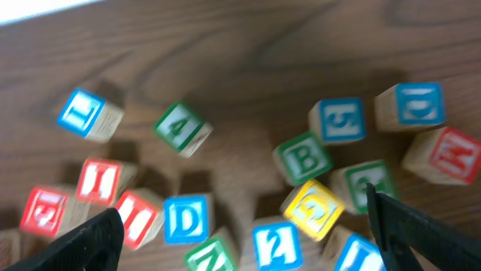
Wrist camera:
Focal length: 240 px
**Question:** Is the gripper going to be short of the yellow cube at (313,207) even after moving 3.5 cm in the direction it points?
**Answer:** yes

**Question:** Would the gripper have to move left or right to meet the blue-faced cube at (91,117)? Use a full sentence.
**Answer:** Aligning the TCP with the blue-faced cube at (91,117) requires a shift to the left.

**Question:** How much does the wrist need to advance for the fingertips to be even with the blue block at (188,230)? Use a full sentence.
**Answer:** Along the gripper's pointing direction, the blue block at (188,230) lies ahead of the fingertips by 5.4 cm.

**Question:** Estimate the straight-line distance from the gripper tips to the wooden cube at (441,158). Use a full sentence.
**Answer:** Measured from the fingertips, the wooden cube at (441,158) is 15.8 cm away.

**Question:** How far above or below the gripper's pointing line is the blue-faced cube at (91,117) in the wrist camera image? Use a full sentence.
**Answer:** The up/down move of the end effector in its own frame that lines it up with the blue-faced cube at (91,117) is 0.5 cm up.

**Question:** Is the blue block at (188,230) right of the gripper or left of it? Use a full sentence.
**Answer:** Relative to the end effector, the blue block at (188,230) falls on the left.

**Question:** Does the end effector have to travel left to line up with the yellow cube at (313,207)?
**Answer:** no

